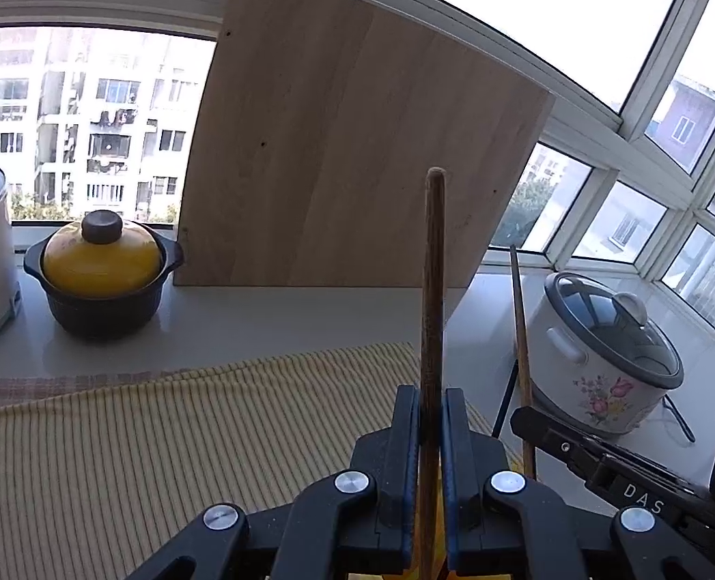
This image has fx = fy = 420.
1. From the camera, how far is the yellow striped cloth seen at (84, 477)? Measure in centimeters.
28.8 cm
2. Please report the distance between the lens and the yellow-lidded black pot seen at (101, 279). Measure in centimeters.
38.3 cm
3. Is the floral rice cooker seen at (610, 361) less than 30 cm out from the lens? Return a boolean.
false
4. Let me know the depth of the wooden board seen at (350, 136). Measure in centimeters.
53.6 cm
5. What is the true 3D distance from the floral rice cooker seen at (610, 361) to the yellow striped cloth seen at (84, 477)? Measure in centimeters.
60.3 cm
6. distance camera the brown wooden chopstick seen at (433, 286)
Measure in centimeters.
11.3 cm
